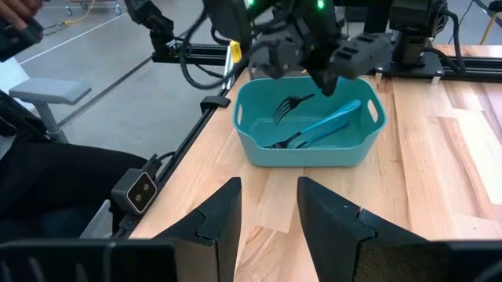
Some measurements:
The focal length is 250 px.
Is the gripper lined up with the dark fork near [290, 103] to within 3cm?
No.

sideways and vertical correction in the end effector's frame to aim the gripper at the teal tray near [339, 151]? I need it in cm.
11.0cm right, 7.6cm down.

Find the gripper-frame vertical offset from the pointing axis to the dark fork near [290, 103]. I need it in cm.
3.7cm down.

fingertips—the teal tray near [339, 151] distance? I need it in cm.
Around 25.7cm.

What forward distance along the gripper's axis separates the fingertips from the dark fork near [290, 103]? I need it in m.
Around 0.349m.

